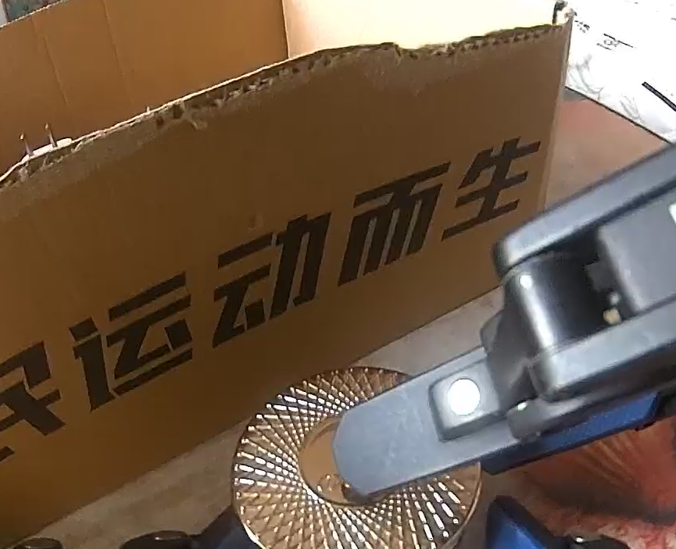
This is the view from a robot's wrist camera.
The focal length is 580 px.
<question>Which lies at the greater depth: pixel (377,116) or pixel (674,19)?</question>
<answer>Pixel (674,19).</answer>
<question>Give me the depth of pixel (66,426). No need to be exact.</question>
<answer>About 14 centimeters.</answer>
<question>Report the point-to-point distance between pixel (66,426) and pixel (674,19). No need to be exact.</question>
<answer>About 52 centimeters.</answer>
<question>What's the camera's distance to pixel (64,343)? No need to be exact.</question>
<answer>About 13 centimeters.</answer>
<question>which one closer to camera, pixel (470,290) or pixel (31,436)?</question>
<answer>Pixel (31,436).</answer>
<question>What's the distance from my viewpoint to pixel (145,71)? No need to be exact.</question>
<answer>About 31 centimeters.</answer>
